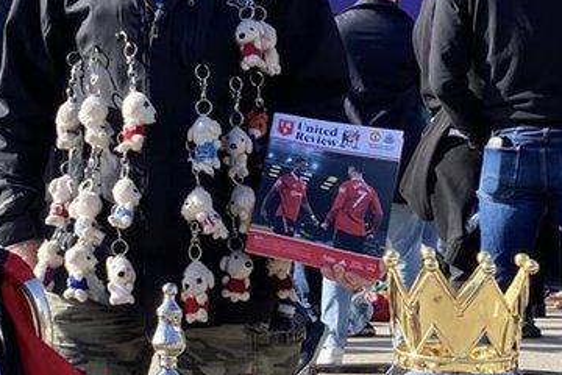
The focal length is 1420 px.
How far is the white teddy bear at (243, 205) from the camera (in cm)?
261.3
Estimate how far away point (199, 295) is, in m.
2.60
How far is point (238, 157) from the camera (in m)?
2.65
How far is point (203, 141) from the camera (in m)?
2.62
